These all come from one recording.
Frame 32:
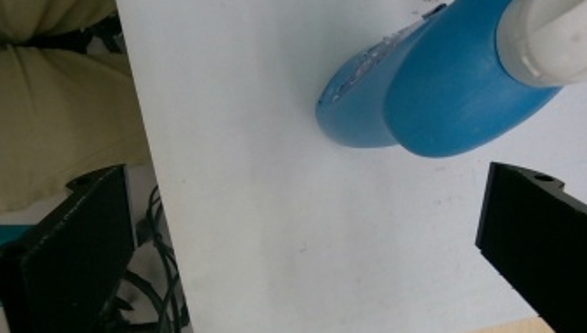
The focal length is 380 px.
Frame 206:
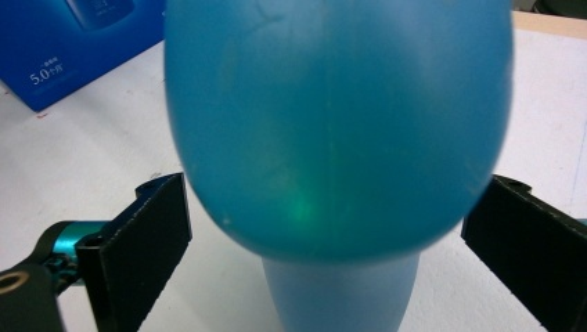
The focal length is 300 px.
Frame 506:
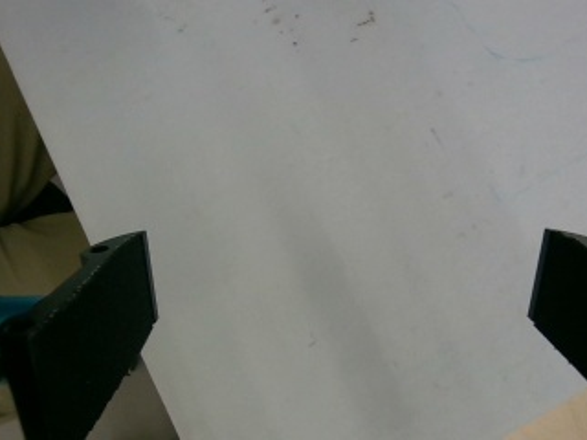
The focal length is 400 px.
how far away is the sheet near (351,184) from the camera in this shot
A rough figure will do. 0.27 metres
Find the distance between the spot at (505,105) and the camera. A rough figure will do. 0.27 metres
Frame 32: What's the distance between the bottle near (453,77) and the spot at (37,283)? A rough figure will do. 0.13 metres
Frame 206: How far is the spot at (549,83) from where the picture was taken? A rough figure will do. 0.26 metres
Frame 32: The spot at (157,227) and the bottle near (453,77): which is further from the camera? The spot at (157,227)
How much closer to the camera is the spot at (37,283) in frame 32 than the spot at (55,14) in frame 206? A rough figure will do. 0.25 metres
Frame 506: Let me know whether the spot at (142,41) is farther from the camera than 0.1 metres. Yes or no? Yes
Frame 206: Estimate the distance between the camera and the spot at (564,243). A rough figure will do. 0.06 metres
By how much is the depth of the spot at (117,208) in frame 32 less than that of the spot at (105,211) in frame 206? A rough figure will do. 0.14 metres
